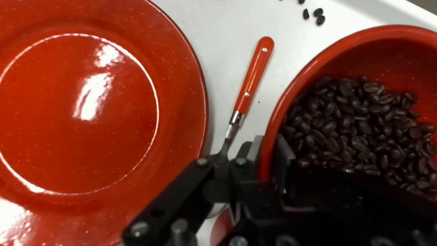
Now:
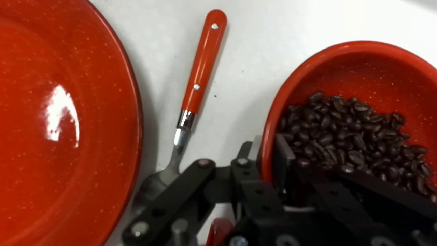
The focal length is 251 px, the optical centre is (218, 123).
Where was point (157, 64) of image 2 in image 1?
[217, 73]
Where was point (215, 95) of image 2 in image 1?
[258, 101]
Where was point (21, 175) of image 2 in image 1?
[113, 148]
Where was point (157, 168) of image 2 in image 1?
[211, 153]
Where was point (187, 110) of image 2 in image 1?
[238, 111]
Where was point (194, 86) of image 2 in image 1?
[245, 94]
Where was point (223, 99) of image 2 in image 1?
[263, 104]
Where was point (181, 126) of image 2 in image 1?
[232, 123]
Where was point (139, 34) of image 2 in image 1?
[205, 49]
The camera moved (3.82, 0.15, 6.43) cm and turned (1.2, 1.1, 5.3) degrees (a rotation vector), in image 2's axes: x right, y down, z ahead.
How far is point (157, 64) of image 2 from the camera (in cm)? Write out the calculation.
Match in image 1: (217, 73)
Lens distortion: small
Corrected for the turn = (217, 73) rotated by (-1.2, -1.1, -5.3) degrees = (208, 79)
Disparity in x = 208 − 157 = 51 px
Pixels from centre = 208 − 218 = -10 px
Depth = (focal length × move right − pixels from centre × move ahead) / disparity = (251 × 3.82 − (-10) × 6.43) / 51 = (958.82 − (-64.3)) / 51 = 1023.12 / 51 = 20.1 cm
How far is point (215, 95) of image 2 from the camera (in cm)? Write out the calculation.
Match in image 1: (258, 101)
Lens distortion: small
Corrected for the turn = (258, 101) rotated by (-1.2, -1.1, -5.3) degrees = (251, 103)
Disparity in x = 251 − 215 = 36 px
Pixels from centre = 251 − 218 = 33 px
Depth = (focal length × move right − pixels from centre × move ahead) / disparity = (251 × 3.82 − 33 × 6.43) / 36 = (958.82 − 212.19) / 36 = 746.63 / 36 = 20.7 cm
